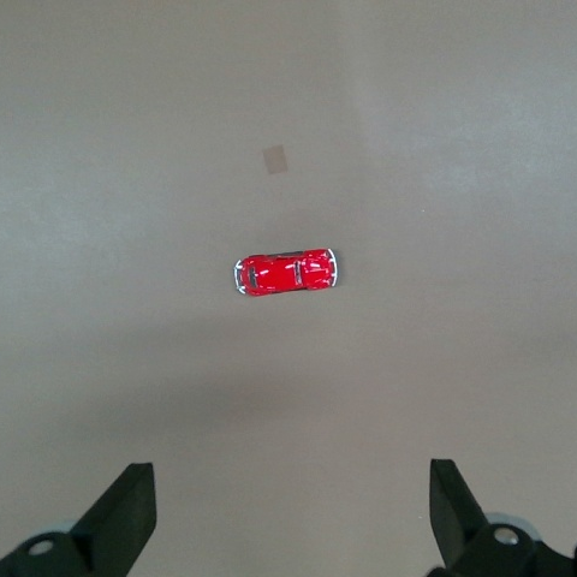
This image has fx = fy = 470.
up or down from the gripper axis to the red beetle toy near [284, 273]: up
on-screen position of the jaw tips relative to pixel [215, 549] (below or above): above
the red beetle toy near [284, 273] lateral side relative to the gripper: left
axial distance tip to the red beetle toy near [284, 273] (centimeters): 36
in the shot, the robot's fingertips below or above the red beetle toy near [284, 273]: below
